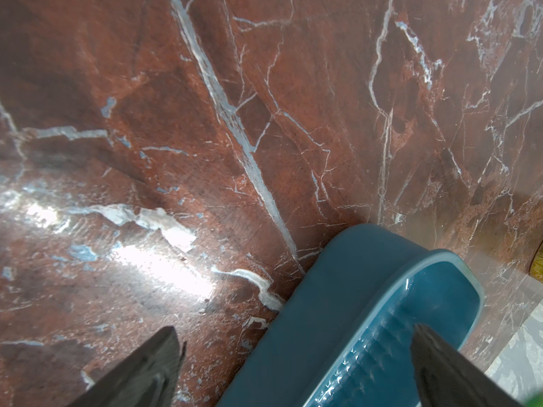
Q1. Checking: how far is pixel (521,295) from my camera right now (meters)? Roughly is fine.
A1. From the viewpoint of this photo, pixel (521,295) is 0.47 m away.

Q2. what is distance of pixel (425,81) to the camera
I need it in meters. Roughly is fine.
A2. From the lens, pixel (425,81) is about 0.16 m away.

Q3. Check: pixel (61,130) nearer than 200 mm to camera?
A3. yes

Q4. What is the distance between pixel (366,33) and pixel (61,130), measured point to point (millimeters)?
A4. The distance of pixel (366,33) from pixel (61,130) is about 154 mm.

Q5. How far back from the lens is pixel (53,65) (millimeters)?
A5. Seen from the camera, pixel (53,65) lies at a depth of 93 mm.

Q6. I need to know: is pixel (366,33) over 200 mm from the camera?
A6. no

